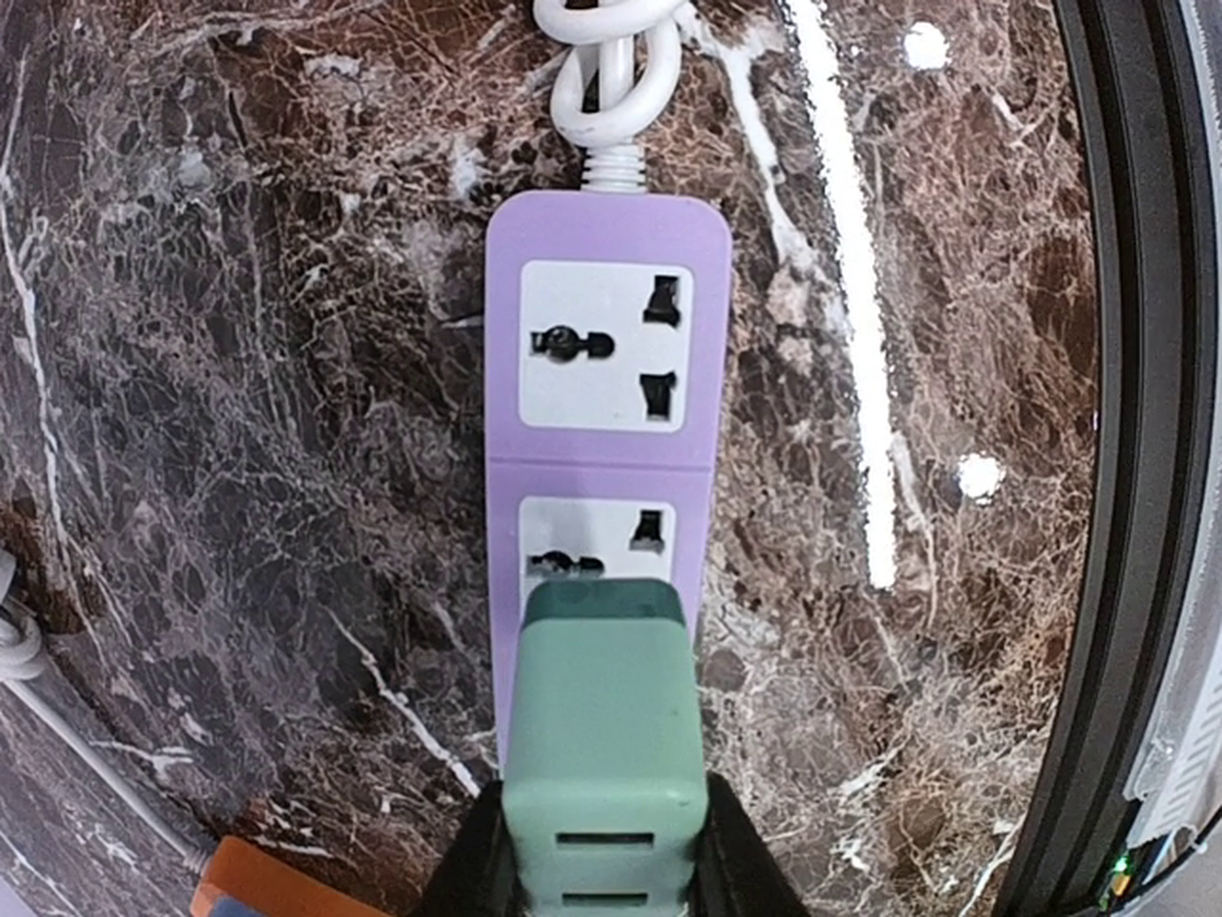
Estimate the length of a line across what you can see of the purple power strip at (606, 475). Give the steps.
Actual span: about 4.8 cm
Endpoints: (487, 475), (713, 475)
Apparent span = 713 - 487 = 226 px
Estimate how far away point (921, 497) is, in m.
0.169
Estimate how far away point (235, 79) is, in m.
0.137
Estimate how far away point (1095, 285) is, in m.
0.146
